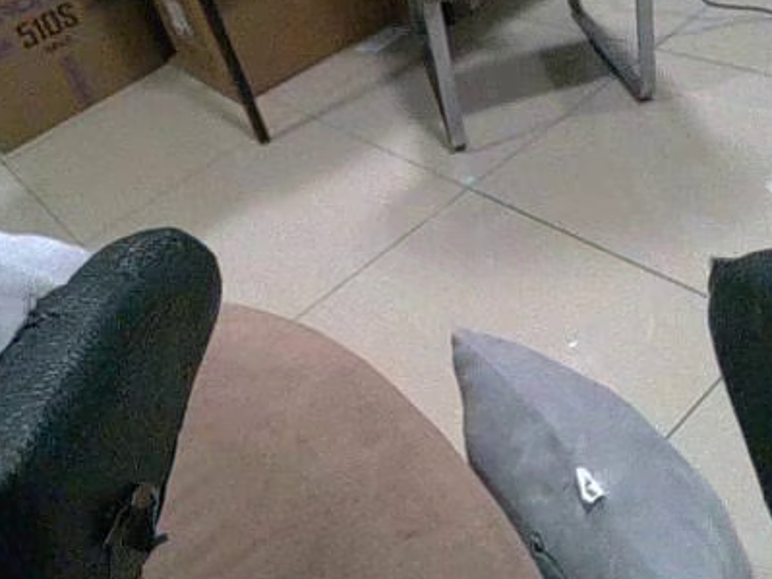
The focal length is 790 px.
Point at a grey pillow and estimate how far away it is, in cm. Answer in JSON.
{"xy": [625, 533], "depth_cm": 46.8}
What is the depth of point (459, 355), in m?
0.612
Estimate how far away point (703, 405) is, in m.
0.934
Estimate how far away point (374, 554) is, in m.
0.473
